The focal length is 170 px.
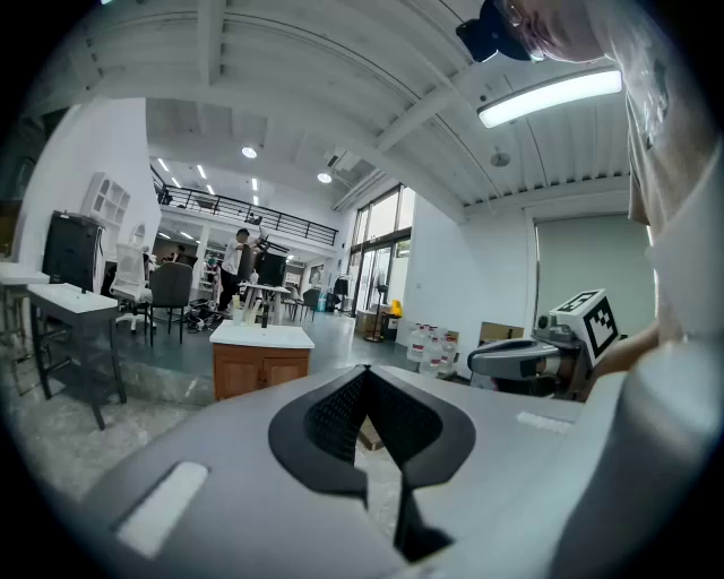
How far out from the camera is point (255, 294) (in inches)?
101.30

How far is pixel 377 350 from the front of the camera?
105.14 inches

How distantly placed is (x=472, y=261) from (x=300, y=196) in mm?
6971

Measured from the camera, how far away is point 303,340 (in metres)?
1.03

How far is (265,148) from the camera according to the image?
469.5cm

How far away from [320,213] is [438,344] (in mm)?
7022

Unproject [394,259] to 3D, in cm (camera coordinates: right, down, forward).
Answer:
(86.3, -72.8, 463.9)

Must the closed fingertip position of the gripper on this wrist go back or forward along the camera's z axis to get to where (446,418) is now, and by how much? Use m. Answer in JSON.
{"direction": "back", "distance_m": 0.059}

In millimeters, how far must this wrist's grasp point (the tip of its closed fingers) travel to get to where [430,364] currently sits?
2251

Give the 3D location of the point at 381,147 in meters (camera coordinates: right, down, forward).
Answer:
(0.198, -1.467, 1.508)

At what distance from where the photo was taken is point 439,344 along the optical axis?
2020 mm

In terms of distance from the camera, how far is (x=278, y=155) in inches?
200.33

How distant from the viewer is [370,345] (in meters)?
2.87

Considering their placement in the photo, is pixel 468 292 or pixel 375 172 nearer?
pixel 468 292

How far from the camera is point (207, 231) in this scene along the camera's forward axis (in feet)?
15.38

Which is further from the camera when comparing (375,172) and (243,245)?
(375,172)

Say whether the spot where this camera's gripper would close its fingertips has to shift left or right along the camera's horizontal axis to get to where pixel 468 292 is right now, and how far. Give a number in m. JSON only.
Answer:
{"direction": "right", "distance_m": 1.658}

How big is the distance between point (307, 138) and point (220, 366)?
632.4 centimetres

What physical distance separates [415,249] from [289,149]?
569.3 centimetres

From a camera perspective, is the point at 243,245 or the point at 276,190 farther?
the point at 276,190

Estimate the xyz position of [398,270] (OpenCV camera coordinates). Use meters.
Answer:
(0.937, -0.392, 4.404)

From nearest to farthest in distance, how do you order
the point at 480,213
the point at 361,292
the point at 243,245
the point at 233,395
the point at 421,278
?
the point at 233,395 → the point at 243,245 → the point at 480,213 → the point at 421,278 → the point at 361,292

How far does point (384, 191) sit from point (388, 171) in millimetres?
4365

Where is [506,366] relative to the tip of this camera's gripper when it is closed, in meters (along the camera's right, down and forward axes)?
(0.143, 0.032, 0.028)

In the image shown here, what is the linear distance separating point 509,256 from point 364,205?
5881 millimetres

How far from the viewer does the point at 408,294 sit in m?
3.48

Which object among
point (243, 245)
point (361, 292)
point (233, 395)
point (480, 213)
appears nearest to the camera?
point (233, 395)
